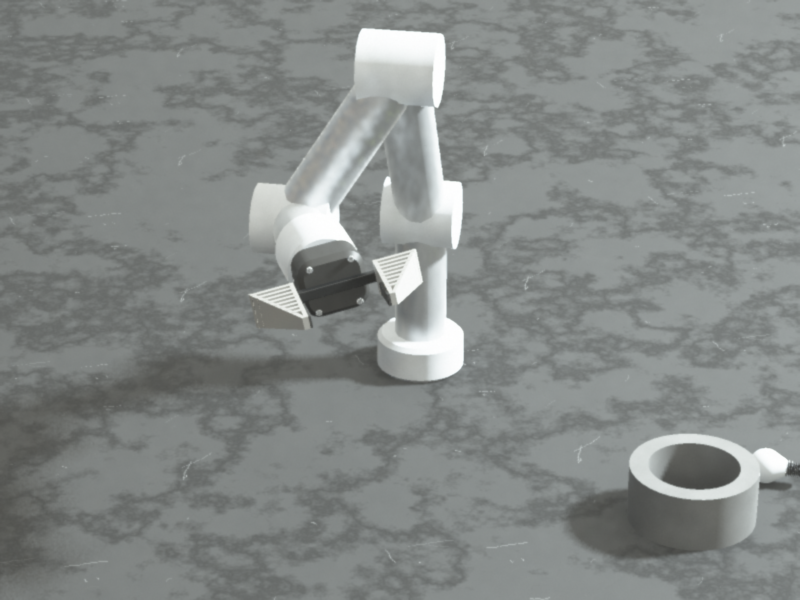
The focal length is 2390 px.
Guess how far the spot at (685, 522) is from the lens. No need to be exact.
Its depth is about 6 feet.
I'm trying to tell which is farther from the camera, the spot at (59, 229) or the bulb located at (774, 466).
The spot at (59, 229) lies farther out.
So how far away from us is the spot at (429, 452) in this picture? No need to be exact.
Roughly 7 feet.
For my depth test, please say which of the spot at (689, 532) and the spot at (327, 343) is the farther object.
The spot at (327, 343), by depth.
